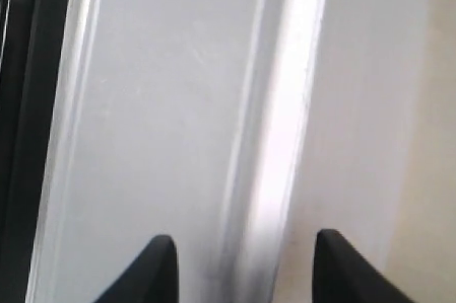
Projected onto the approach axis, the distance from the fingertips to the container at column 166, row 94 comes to 0.046 m.
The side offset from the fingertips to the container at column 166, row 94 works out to 0.023 m to the left.
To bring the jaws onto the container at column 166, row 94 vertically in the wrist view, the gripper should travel 0.030 m up.
